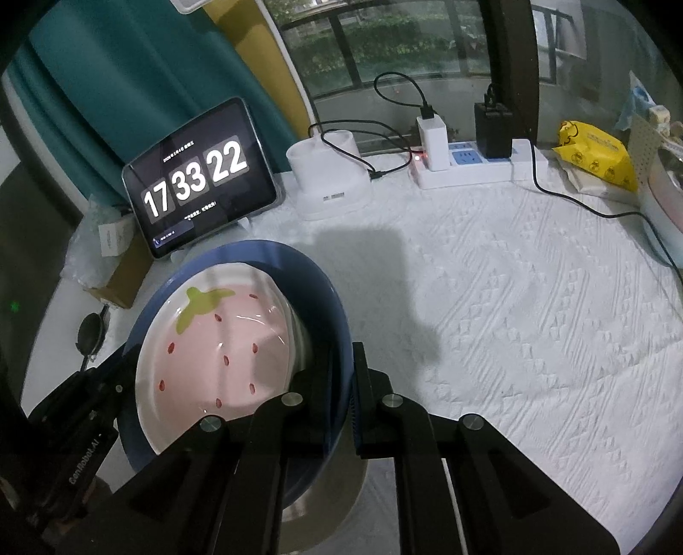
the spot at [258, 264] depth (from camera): 16 centimetres
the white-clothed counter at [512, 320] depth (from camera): 18 centimetres
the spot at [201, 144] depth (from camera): 31 centimetres
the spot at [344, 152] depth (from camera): 29 centimetres
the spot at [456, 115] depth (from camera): 40 centimetres
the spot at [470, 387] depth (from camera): 16 centimetres
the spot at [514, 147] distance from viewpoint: 27 centimetres
